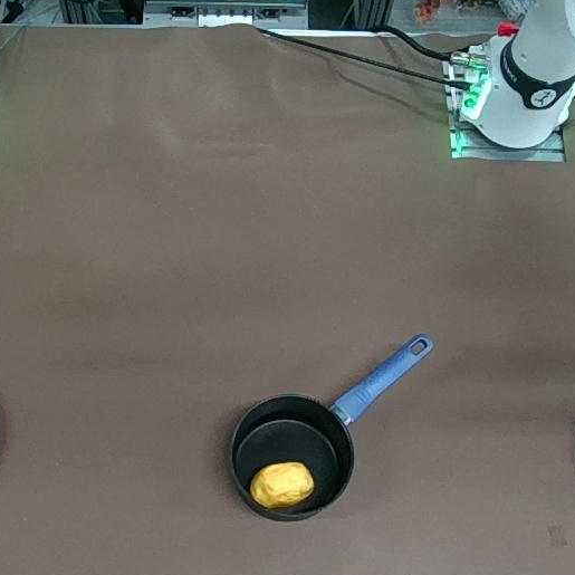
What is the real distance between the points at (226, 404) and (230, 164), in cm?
42.2
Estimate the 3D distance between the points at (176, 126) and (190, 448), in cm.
56.9
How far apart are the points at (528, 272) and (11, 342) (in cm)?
83.3
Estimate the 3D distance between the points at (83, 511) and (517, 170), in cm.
91.4
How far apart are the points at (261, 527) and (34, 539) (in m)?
0.326
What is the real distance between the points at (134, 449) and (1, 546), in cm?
23.3
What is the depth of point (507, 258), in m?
1.182
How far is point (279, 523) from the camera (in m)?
1.042
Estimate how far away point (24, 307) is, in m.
1.159
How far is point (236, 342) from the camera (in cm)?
114.1
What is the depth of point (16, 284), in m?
1.172
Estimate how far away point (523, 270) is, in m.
1.176
